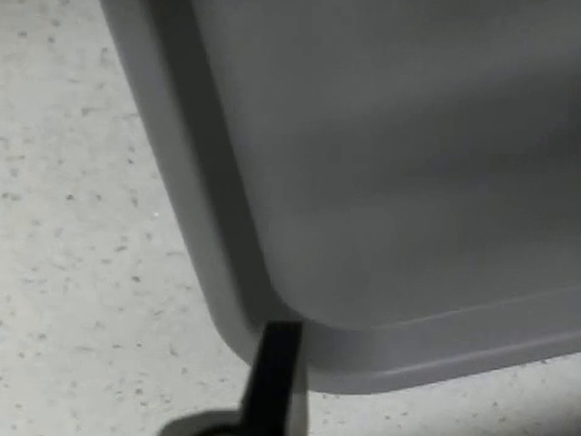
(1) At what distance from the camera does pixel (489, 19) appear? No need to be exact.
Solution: 10 in
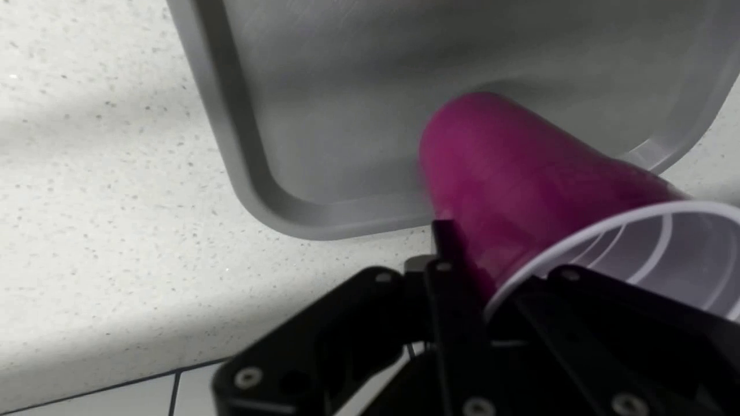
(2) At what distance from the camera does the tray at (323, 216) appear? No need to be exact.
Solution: 11 in
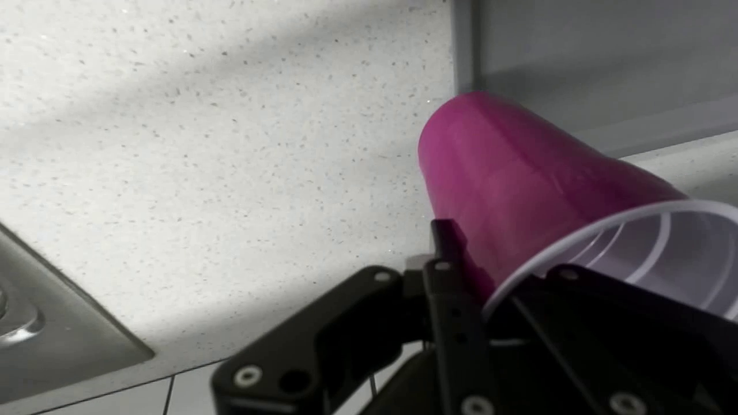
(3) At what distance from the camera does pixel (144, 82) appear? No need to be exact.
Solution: 9 in
